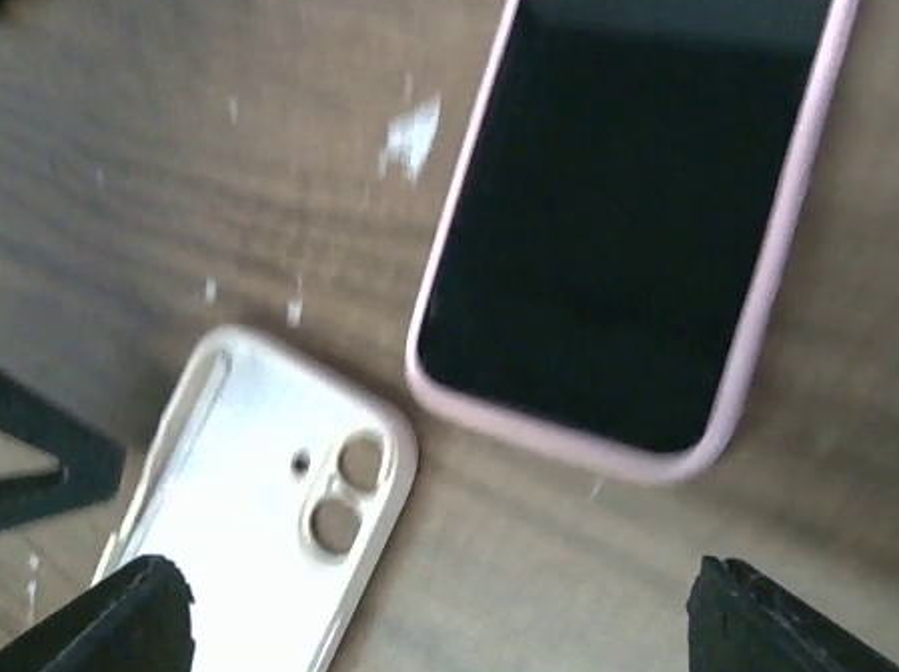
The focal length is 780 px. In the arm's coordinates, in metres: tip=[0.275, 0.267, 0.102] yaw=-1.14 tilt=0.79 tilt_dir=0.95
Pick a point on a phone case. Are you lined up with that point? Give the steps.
Phone case: pixel (245, 463)
Where the gripper would land, going straight down: (612, 562)
Error right in the picture ≈ -0.102 m
Error up in the picture ≈ 0.023 m
Picture right, in the arm's axes = (cos(yaw), sin(yaw)) = (cos(-1.14), sin(-1.14)) = (0.418, -0.909)
Picture up, in the arm's axes = (-sin(yaw), cos(yaw)) = (0.909, 0.418)
Move = error right · picture right + error up · picture up = -0.102 · (0.418, -0.909) + 0.023 · (0.909, 0.418) = (-0.022, 0.102) m
New position = tip + move = (0.275, 0.267) + (-0.022, 0.102) = (0.253, 0.369) m
Length of the move = √((-0.022)² + 0.102²) = 0.104 m
Lined up (within 0.02 m)? 0.104 ≥ 0.02, so no
